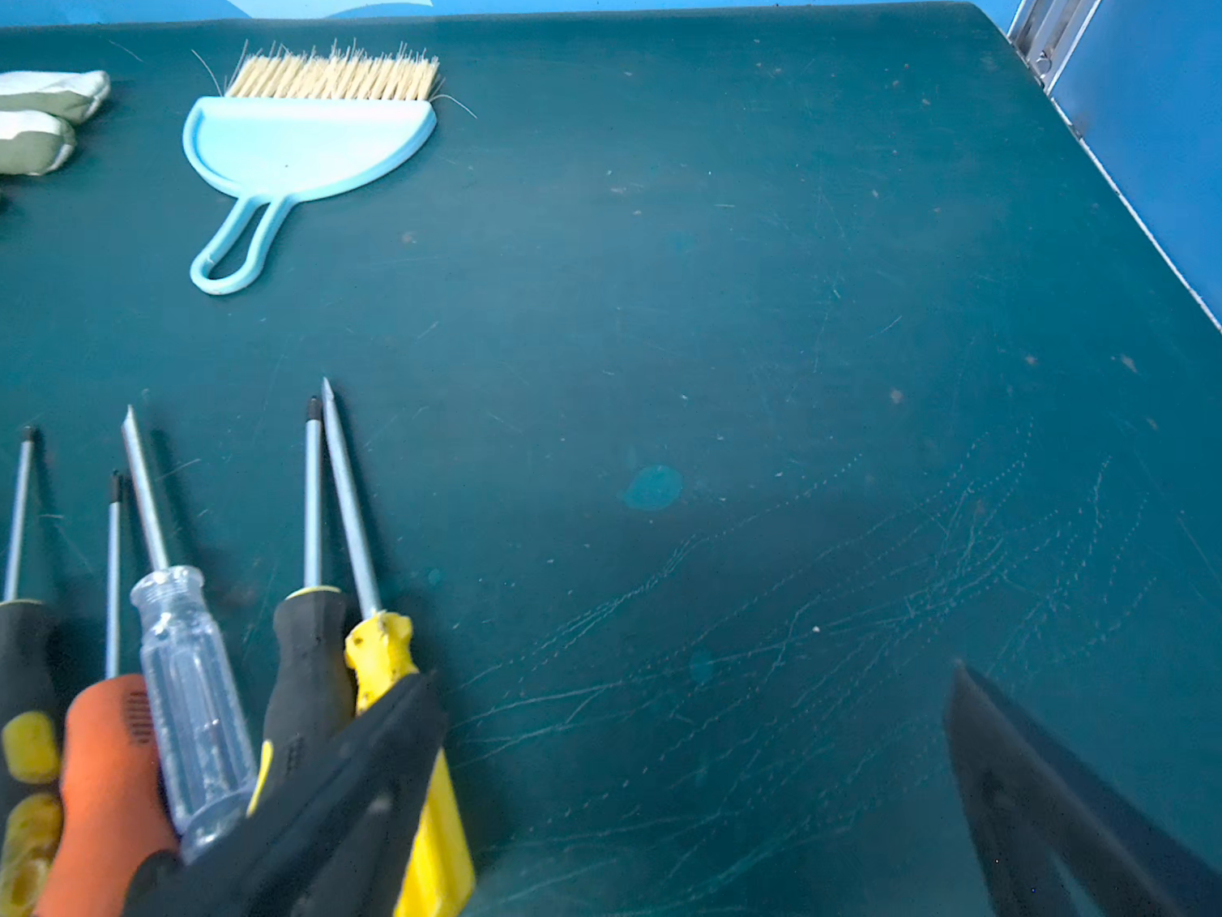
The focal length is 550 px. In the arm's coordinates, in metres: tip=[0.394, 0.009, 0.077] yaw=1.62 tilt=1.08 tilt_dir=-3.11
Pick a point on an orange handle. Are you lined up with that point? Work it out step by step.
Orange handle: at (117, 820)
Going straight down, the gripper lands at: (672, 766)
Offset right in the picture ≈ -0.127 m
Offset up in the picture ≈ -0.013 m
Picture right, in the arm's axes = (cos(yaw), sin(yaw)) = (cos(1.62), sin(1.62)) = (-0.049, 0.999)
Picture up, in the arm's axes = (-sin(yaw), cos(yaw)) = (-0.999, -0.049)
Move = offset right × picture right + offset up × picture up = -0.127 × (-0.049, 0.999) + (-0.013) × (-0.999, -0.049) = (0.019, -0.126) m
Target = tip + move = (0.394, 0.009) + (0.019, -0.126) = (0.413, -0.117) m
Length of the move = √(0.019² + (-0.126)²) = 0.127 m
Lined up (within 0.02 m)? 0.127 ≥ 0.02, so no
